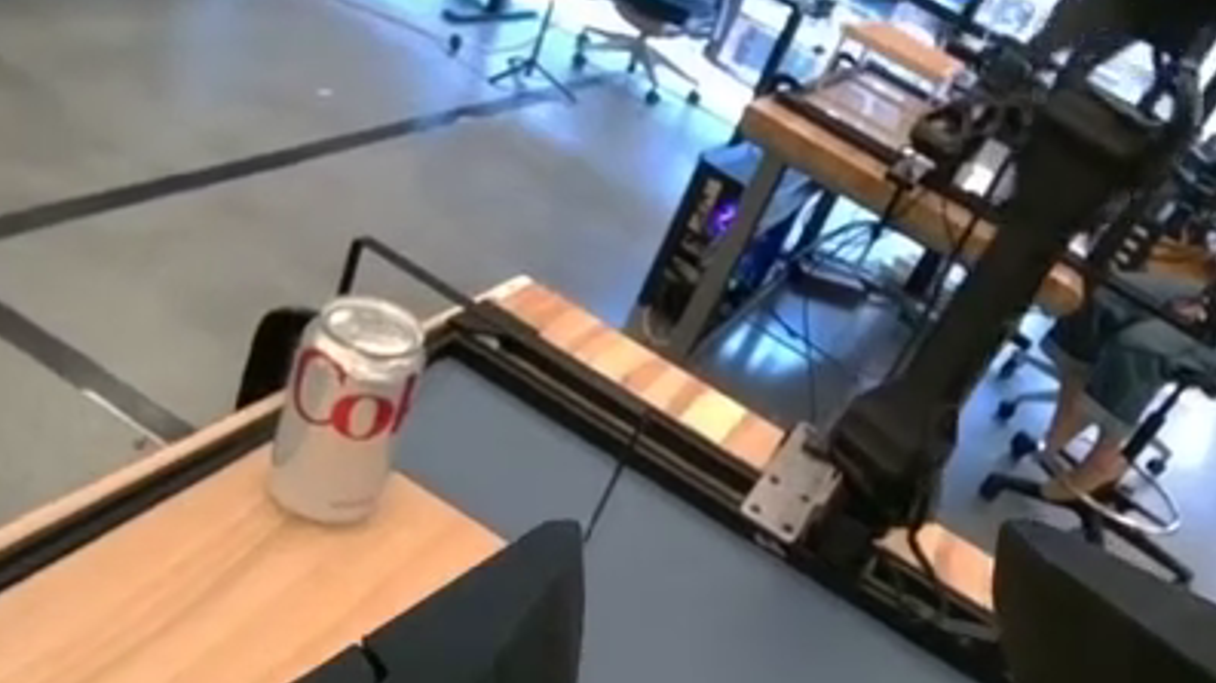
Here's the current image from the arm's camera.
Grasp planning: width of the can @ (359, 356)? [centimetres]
around 6.5 centimeters
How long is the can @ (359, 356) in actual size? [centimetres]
around 13.1 centimeters
